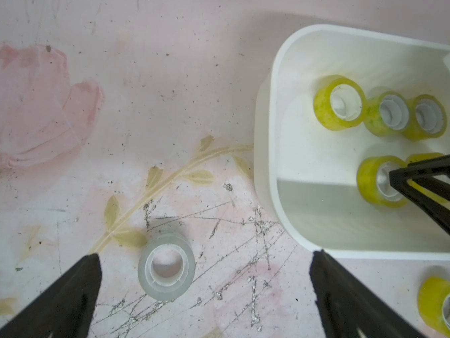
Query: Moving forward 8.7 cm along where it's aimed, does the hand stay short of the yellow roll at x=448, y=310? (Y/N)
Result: N
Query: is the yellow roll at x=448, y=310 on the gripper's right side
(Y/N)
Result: Y
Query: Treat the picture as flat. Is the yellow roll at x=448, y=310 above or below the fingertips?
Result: below
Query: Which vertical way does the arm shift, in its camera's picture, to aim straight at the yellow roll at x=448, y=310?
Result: down
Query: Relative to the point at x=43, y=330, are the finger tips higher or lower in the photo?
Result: higher
